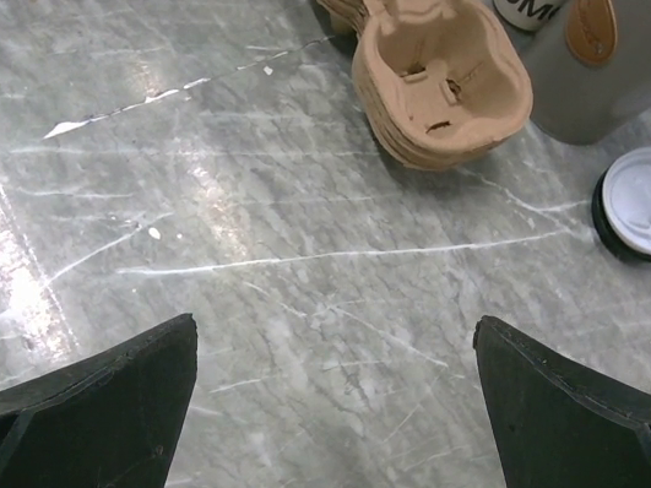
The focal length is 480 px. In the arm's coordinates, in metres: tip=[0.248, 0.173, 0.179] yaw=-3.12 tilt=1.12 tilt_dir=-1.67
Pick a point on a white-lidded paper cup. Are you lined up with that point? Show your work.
White-lidded paper cup: pixel (529, 0)
Where the gripper would land if lowered vertically: (281, 353)
Gap right in the picture ≈ 0.181 m
Gap up in the picture ≈ 0.278 m
Picture right, in the arm's axes = (cos(yaw), sin(yaw)) = (cos(-3.12), sin(-3.12)) = (-1.000, -0.022)
Picture up, in the arm's axes = (-sin(yaw), cos(yaw)) = (0.022, -1.000)
Move = gap right · picture right + gap up · picture up = 0.181 · (-1.000, -0.022) + 0.278 · (0.022, -1.000) = (-0.175, -0.282) m
Target = tip + move = (0.248, 0.173) + (-0.175, -0.282) = (0.073, -0.109) m
Distance to move = √((-0.175)² + (-0.282)²) = 0.332 m
Lined up (within 0.02 m)? 0.332 ≥ 0.02, so no
